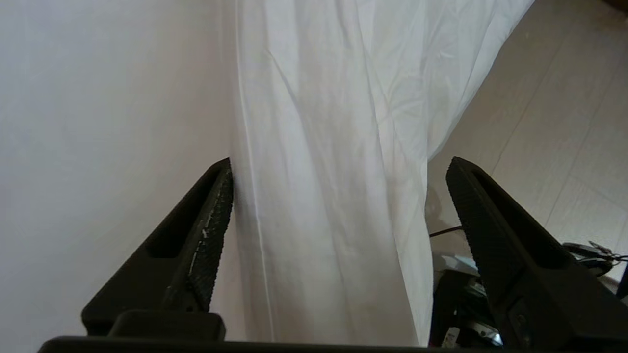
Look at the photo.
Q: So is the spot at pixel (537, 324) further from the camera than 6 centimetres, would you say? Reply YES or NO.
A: YES.
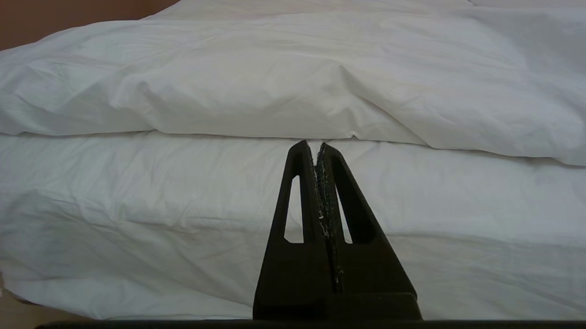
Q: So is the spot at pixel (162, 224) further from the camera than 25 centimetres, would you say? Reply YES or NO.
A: YES.
